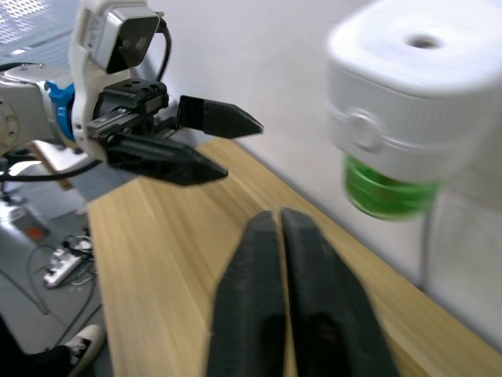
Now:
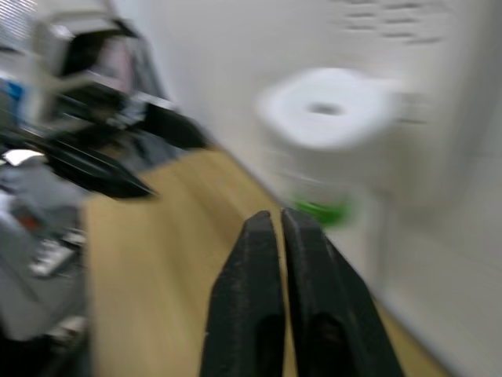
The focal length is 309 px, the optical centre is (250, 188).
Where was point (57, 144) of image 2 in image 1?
moved
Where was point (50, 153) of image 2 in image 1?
moved
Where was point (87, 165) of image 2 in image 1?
moved
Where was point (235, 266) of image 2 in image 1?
on the gripper
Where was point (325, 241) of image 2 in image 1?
on the gripper
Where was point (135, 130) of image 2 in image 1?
[173, 128]
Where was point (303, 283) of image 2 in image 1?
on the gripper
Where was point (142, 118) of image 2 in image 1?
[180, 112]
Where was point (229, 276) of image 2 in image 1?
on the gripper
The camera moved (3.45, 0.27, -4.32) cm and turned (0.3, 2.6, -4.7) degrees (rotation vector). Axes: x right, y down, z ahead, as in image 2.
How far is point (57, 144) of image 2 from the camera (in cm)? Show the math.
Same point in image 1: it moved, so can't triangulate
Depth ≈ 19.4 cm
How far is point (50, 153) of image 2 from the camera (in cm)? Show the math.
Same point in image 1: it moved, so can't triangulate
Depth ≈ 19.0 cm
